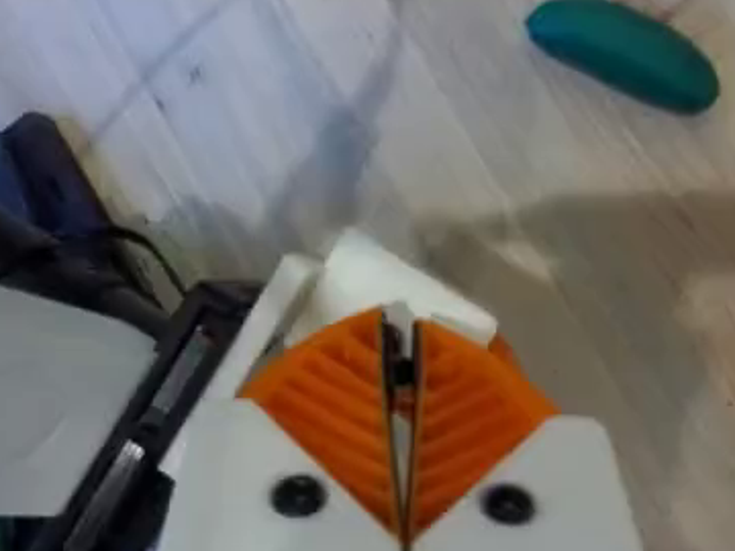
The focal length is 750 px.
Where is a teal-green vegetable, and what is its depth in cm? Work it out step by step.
Pixel: (611, 41)
Edge pixels: (540, 7), (717, 95)
Size in pixels = sqrt((717 - 540)^2 + (95 - 7)^2) = 198 px
Actual size: about 8.8 cm
Depth = focal length * actual size / size in pixels = 750 * 8.8 / 198 = 33.3 cm
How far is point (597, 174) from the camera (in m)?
0.362
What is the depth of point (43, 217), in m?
0.415
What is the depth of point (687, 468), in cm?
36.5
